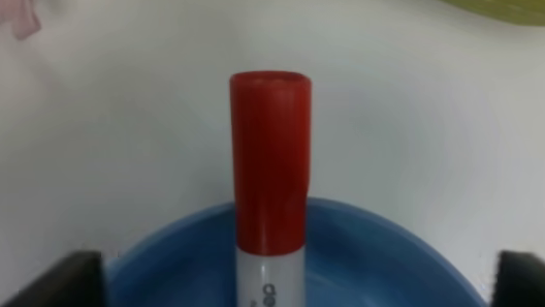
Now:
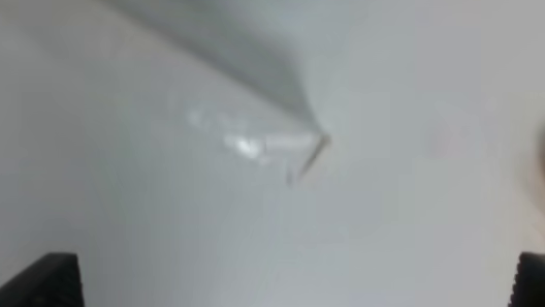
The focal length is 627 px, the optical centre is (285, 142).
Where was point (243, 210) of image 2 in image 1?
out of view
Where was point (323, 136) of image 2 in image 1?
out of view
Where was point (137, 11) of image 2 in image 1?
out of view
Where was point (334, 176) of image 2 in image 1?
out of view
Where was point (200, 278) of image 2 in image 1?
out of view
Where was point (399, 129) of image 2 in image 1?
out of view
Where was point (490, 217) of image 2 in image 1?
out of view
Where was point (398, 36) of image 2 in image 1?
out of view
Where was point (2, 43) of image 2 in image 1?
out of view
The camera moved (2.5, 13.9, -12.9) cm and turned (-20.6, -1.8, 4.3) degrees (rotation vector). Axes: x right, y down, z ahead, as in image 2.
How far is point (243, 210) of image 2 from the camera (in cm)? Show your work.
Match in image 1: out of view, so can't triangulate
Depth ≈ 34.9 cm
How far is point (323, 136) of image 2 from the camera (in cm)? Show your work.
Match in image 1: out of view, so can't triangulate
Depth ≈ 34.9 cm
